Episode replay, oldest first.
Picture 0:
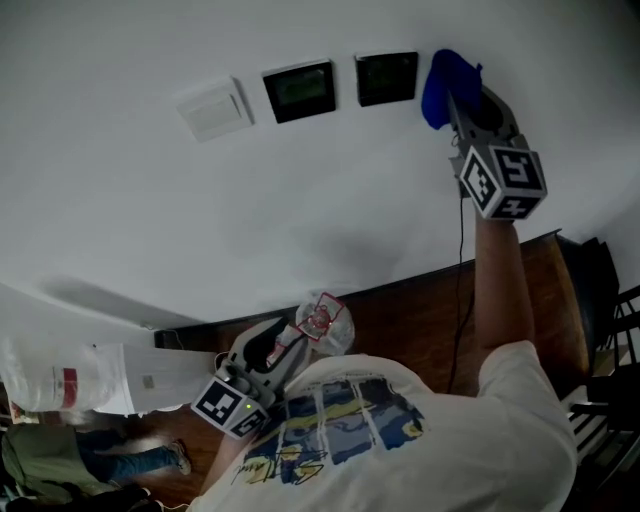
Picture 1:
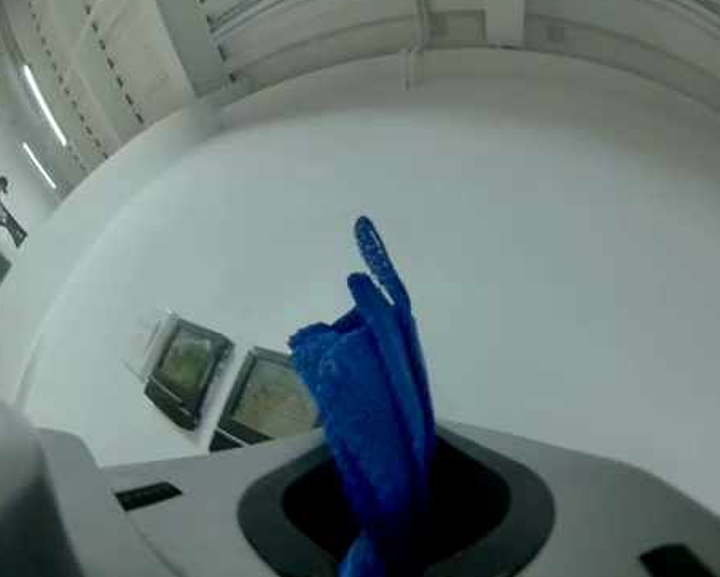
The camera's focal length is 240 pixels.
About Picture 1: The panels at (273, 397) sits 6.1 in from the camera.
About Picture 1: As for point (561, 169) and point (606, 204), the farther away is point (561, 169).
